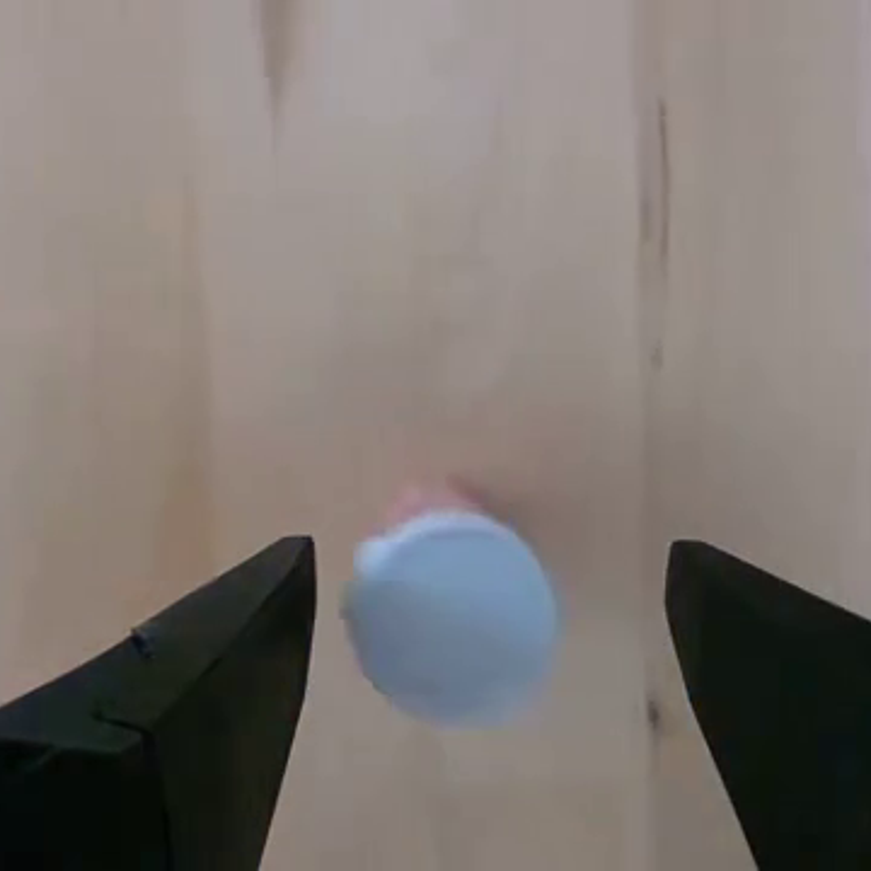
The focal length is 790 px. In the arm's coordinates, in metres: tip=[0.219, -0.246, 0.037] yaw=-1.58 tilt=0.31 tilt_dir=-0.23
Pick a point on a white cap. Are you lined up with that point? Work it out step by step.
White cap: at (451, 620)
Going straight down, the gripper lands at: (507, 578)
Error right in the picture ≈ -0.009 m
Error up in the picture ≈ -0.003 m
Picture right, in the arm's axes = (cos(yaw), sin(yaw)) = (cos(-1.58), sin(-1.58)) = (-0.009, -1.000)
Picture up, in the arm's axes = (-sin(yaw), cos(yaw)) = (1.000, -0.009)
Move = error right × picture right + error up × picture up = -0.009 × (-0.009, -1.000) + (-0.003) × (1.000, -0.009) = (-0.003, 0.009) m
Goal = tip + move = (0.219, -0.246) + (-0.003, 0.009) = (0.216, -0.237) m
Length of the move = √((-0.003)² + 0.009²) = 0.009 m
Lined up (within 0.02 m)? 0.009 < 0.02, so yes
